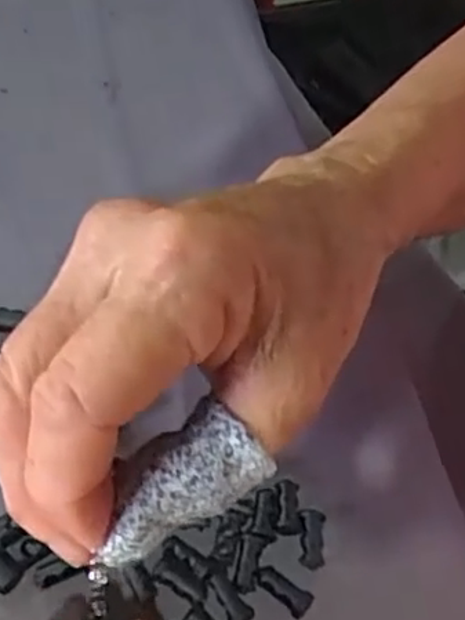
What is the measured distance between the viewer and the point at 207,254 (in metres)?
0.17

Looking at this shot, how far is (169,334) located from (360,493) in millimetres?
125

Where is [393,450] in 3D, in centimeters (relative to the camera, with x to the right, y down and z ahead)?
(5.4, 4.7, 28.0)

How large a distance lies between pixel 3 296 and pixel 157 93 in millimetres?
129

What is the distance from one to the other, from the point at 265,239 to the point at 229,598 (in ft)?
0.39

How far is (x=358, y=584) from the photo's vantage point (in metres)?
0.25

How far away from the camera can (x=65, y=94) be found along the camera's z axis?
0.37 metres

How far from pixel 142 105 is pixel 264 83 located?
0.197 ft

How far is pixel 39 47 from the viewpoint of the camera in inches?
14.80

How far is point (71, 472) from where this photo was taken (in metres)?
0.17

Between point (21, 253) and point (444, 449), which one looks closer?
point (21, 253)

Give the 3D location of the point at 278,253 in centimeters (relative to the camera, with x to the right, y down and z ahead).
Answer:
(1.0, -1.3, 18.4)

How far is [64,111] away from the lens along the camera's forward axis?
0.36 meters

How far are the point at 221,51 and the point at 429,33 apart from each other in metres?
0.28

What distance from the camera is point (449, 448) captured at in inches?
13.51

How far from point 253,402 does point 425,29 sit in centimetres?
50.0

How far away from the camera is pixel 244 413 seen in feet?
0.62

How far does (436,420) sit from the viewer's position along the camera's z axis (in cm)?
34.5

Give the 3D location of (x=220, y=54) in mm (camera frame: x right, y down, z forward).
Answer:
(-6, -122, 385)
